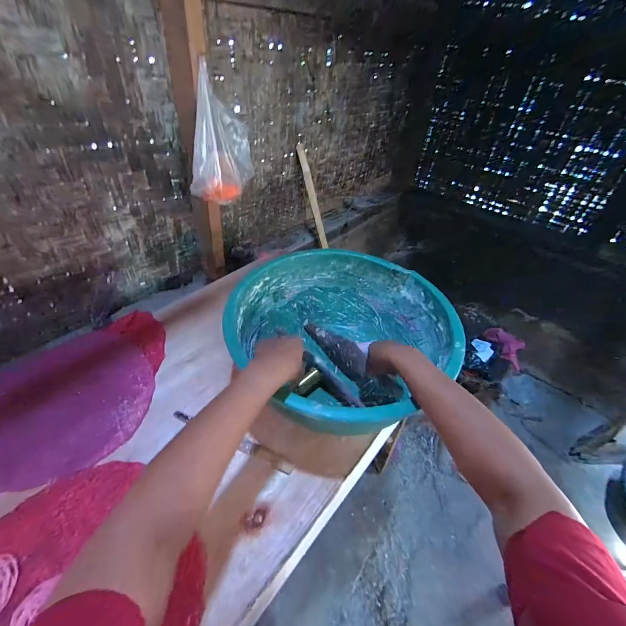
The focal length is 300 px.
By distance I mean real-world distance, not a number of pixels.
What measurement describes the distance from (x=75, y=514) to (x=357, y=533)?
3.805 feet

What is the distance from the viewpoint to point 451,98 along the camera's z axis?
1622 mm

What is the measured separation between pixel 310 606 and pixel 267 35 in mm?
1897

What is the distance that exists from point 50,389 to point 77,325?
12.55 inches

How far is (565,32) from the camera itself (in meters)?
1.295

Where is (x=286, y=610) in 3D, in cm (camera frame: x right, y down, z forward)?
(-9.7, 107.5, 107.1)

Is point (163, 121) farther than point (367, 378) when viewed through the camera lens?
Yes

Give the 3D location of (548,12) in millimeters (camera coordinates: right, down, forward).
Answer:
(1036, -1323, 1304)

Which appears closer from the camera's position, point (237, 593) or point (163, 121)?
point (237, 593)

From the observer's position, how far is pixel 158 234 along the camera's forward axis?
0.920 metres

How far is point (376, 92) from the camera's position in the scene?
132.4 cm

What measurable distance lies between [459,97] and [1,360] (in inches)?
86.68

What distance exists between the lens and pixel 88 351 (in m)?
0.718

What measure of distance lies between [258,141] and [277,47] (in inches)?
10.13

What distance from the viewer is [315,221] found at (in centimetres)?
128.8

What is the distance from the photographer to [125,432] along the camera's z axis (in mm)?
582

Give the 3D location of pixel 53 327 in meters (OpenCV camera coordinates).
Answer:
(-0.725, 0.042, 0.828)

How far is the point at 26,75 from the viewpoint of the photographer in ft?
1.797

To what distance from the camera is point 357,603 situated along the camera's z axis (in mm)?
1127

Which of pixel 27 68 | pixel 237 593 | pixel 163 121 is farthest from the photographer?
pixel 163 121

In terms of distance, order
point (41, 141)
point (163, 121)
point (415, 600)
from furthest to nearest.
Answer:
point (415, 600) > point (163, 121) > point (41, 141)

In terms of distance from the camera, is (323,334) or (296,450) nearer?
(296,450)

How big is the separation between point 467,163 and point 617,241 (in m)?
0.835
